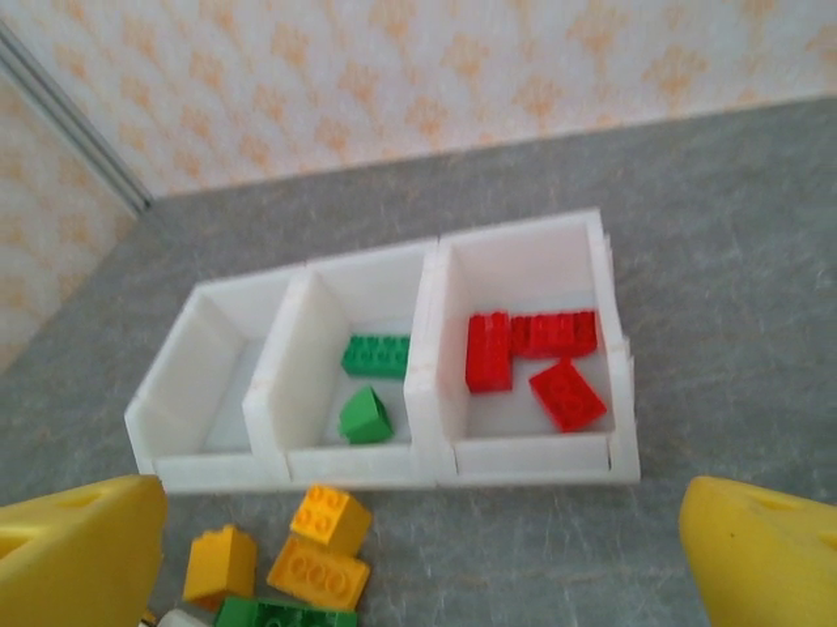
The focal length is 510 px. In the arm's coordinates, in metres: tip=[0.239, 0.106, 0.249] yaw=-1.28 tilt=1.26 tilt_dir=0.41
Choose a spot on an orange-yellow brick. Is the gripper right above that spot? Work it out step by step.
Orange-yellow brick: pixel (330, 519)
Going straight down, the gripper lands: below the image
Offset right in the image ≈ -0.133 m
Offset up in the image ≈ 0.091 m
Image right, in the arm's axes = (cos(yaw), sin(yaw)) = (cos(-1.28), sin(-1.28)) = (0.287, -0.958)
Image up, in the arm's axes = (-sin(yaw), cos(yaw)) = (0.958, 0.287)
Move = offset right * image right + offset up * image up = -0.133 * (0.287, -0.958) + 0.091 * (0.958, 0.287) = (0.049, 0.154) m
Target = tip + move = (0.239, 0.106) + (0.049, 0.154) = (0.288, 0.260) m
Distance to move = sqrt(0.049^2 + 0.154^2) = 0.162 m
Lined up (within 0.02 m)? 0.162 >= 0.02, so no
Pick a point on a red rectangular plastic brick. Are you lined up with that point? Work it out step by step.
Red rectangular plastic brick: pixel (489, 329)
Going straight down, the gripper lands: below the image
Offset right in the image ≈ -0.022 m
Offset up in the image ≈ 0.228 m
Image right, in the arm's axes = (cos(yaw), sin(yaw)) = (cos(-1.28), sin(-1.28)) = (0.287, -0.958)
Image up, in the arm's axes = (-sin(yaw), cos(yaw)) = (0.958, 0.287)
Move = offset right * image right + offset up * image up = -0.022 * (0.287, -0.958) + 0.228 * (0.958, 0.287) = (0.212, 0.087) m
Target = tip + move = (0.239, 0.106) + (0.212, 0.087) = (0.451, 0.193) m
Distance to move = sqrt(0.212^2 + 0.087^2) = 0.229 m
Lined up (within 0.02 m)? 0.229 >= 0.02, so no
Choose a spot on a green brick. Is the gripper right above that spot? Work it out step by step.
Green brick: pixel (373, 355)
Going straight down, the gripper lands: below the image
Offset right in the image ≈ -0.120 m
Offset up in the image ≈ 0.229 m
Image right, in the arm's axes = (cos(yaw), sin(yaw)) = (cos(-1.28), sin(-1.28)) = (0.287, -0.958)
Image up, in the arm's axes = (-sin(yaw), cos(yaw)) = (0.958, 0.287)
Move = offset right * image right + offset up * image up = -0.120 * (0.287, -0.958) + 0.229 * (0.958, 0.287) = (0.185, 0.181) m
Target = tip + move = (0.239, 0.106) + (0.185, 0.181) = (0.424, 0.287) m
Distance to move = sqrt(0.185^2 + 0.181^2) = 0.259 m
Lined up (within 0.02 m)? 0.259 >= 0.02, so no
